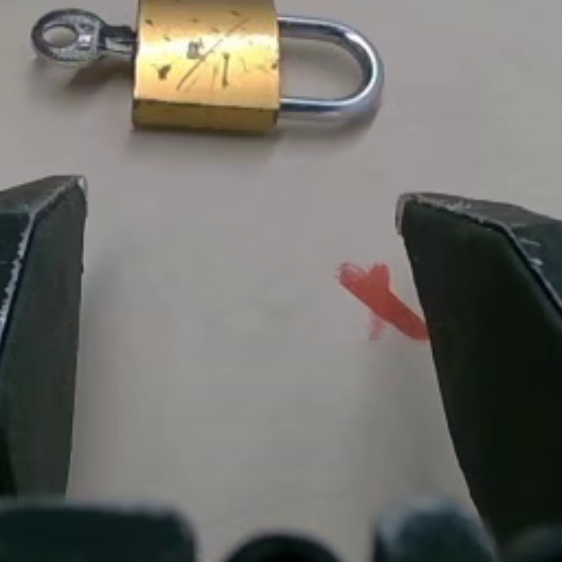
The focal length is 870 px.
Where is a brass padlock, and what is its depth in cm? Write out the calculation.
Position in the image: (205, 49)
Edge pixels: (37, 53), (381, 67)
Size in the image = √((381 − 37)² + (67 − 53)²) = 344 px
Physical size ≈ 5.7 cm
Depth = focal length × physical size ÷ size in the image = 870 × 5.7 ÷ 344 = 14.4 cm
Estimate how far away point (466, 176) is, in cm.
13.9
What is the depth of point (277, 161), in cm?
13.8
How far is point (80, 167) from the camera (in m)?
0.134
